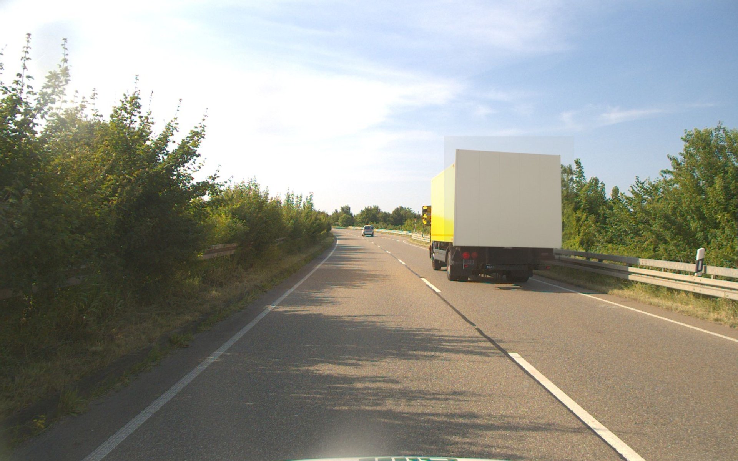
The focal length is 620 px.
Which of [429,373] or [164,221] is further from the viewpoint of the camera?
[164,221]

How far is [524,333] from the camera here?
30.7 ft

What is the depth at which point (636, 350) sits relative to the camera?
816cm

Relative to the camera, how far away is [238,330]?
9330mm

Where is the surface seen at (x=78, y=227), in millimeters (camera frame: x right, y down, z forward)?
(-2620, 3, 5477)

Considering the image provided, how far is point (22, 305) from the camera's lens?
6050mm

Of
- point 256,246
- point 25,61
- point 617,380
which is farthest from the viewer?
point 256,246

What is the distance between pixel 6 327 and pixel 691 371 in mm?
7289

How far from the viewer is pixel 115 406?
5263mm

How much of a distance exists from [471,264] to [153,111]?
33.7ft

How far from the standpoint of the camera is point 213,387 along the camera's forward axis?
593cm

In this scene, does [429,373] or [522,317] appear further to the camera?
[522,317]

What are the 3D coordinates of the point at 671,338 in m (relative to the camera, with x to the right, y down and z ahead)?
(4.41, 1.58, 9.23)

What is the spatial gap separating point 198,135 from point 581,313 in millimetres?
7651

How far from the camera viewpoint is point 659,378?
663cm

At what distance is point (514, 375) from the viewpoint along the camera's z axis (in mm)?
6662

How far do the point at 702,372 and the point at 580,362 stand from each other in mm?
1314

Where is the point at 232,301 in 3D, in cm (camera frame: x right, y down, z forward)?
(-267, 134, 1167)

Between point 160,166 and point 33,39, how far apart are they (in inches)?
214

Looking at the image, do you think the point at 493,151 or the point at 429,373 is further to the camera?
the point at 493,151

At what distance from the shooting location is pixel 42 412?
467cm

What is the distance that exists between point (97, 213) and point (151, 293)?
342 centimetres

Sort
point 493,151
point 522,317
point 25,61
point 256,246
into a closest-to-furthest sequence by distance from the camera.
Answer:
point 25,61 < point 522,317 < point 493,151 < point 256,246
